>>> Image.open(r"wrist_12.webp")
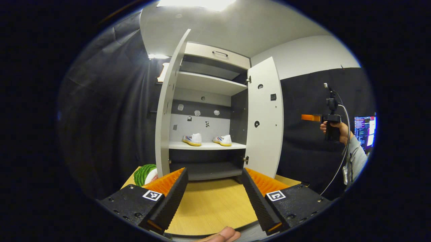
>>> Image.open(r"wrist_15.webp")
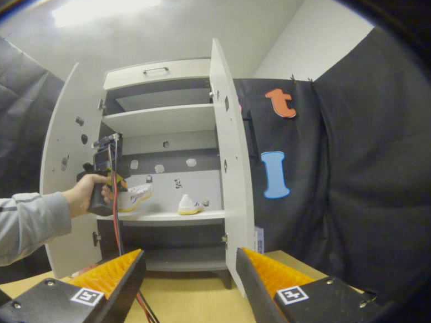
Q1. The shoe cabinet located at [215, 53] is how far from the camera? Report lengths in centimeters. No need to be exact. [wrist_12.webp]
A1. 60 cm

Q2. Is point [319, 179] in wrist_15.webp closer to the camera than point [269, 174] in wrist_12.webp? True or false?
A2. false

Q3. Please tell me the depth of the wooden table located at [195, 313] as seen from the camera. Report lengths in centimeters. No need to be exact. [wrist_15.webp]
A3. 33 cm

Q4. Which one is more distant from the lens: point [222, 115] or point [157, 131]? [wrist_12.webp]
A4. point [222, 115]

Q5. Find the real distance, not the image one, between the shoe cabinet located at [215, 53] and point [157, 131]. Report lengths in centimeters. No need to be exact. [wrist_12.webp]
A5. 68 cm

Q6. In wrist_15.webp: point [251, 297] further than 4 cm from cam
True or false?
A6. true

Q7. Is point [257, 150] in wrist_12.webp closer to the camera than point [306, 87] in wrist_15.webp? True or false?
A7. true

